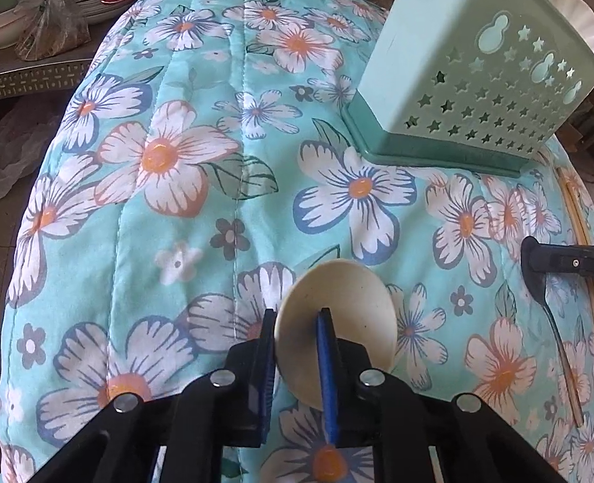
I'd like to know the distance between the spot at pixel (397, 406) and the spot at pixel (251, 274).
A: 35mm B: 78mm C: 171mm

B

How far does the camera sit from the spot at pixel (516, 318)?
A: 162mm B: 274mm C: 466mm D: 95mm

A

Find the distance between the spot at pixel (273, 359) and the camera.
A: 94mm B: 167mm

A

